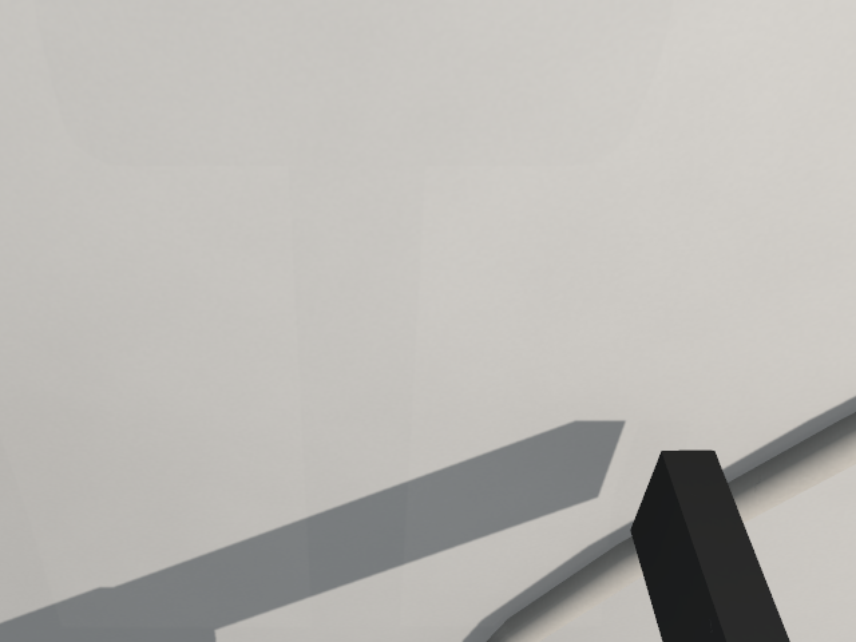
Operator: Please report the left/right offset of the surface at 345,119 from the gripper. (Unit: cm)
Robot: 0.4 cm to the right.
Operator: How far to the side of the end effector does the surface at 709,135 lie? (Unit: cm)
Robot: 4.6 cm to the right.
Operator: Ignoring left-right and up-down, how far ahead of the fingers along the gripper's axis is the surface at 487,304? (Unit: cm)
Robot: Roughly 1.0 cm.
Operator: How much more must the gripper move forward for its fingers to be level with the surface at 345,119? (Unit: cm)
Robot: Roughly 1.0 cm.
Operator: so is the surface at 487,304 left of the tool tip or what
Robot: No.
